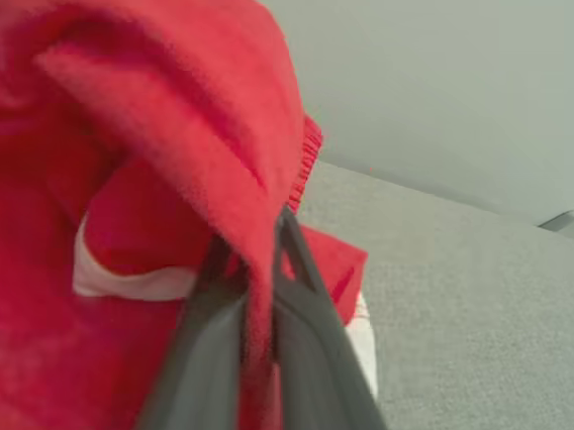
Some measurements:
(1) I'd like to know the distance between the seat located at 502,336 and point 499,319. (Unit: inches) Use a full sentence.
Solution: The distance from the seat located at 502,336 to point 499,319 is 0.5in.
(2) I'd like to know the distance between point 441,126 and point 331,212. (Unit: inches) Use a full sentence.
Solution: The distance from point 441,126 to point 331,212 is 18.8in.
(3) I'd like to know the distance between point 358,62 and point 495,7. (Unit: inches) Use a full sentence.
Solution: The distance from point 358,62 to point 495,7 is 5.9in.
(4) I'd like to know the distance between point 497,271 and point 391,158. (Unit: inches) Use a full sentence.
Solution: The distance from point 497,271 to point 391,158 is 15.9in.
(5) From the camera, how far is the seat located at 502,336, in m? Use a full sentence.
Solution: The seat located at 502,336 lies at roughly 0.290m from the camera.
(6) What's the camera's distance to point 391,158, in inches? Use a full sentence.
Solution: The estimated depth of point 391,158 from the camera is 28.6in.
